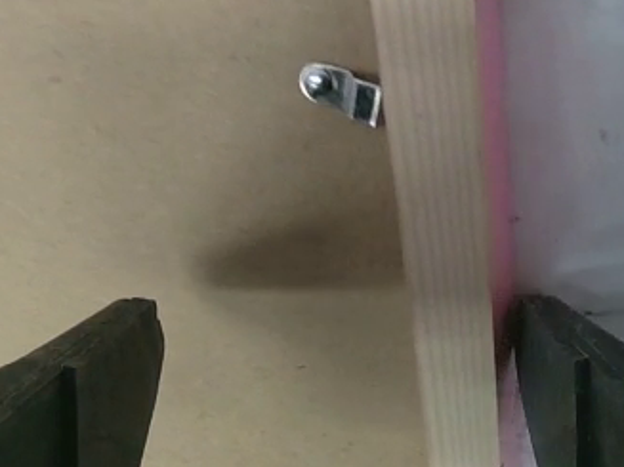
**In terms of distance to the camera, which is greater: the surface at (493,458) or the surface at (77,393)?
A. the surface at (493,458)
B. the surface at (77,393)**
A

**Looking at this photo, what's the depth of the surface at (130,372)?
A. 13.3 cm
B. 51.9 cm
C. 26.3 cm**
A

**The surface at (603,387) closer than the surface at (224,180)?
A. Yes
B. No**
A

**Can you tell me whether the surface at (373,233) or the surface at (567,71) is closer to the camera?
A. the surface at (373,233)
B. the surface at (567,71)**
B

